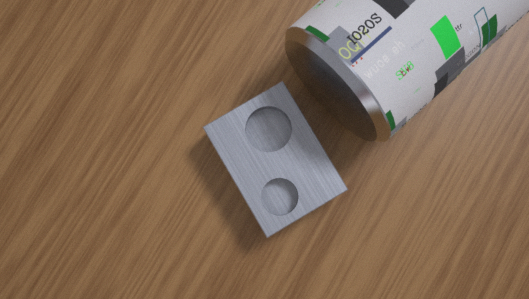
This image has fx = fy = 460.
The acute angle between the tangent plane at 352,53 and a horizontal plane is 3 deg.
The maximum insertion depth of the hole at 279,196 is 0.7 cm.
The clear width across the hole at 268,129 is 2.5 cm.
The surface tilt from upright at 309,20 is 38 deg.
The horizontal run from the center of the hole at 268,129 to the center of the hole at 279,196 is 3.6 cm.
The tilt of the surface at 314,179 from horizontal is 0 deg.
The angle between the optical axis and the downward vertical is 5 deg.
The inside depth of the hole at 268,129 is 0.8 cm.
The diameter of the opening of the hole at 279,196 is 1.9 cm.
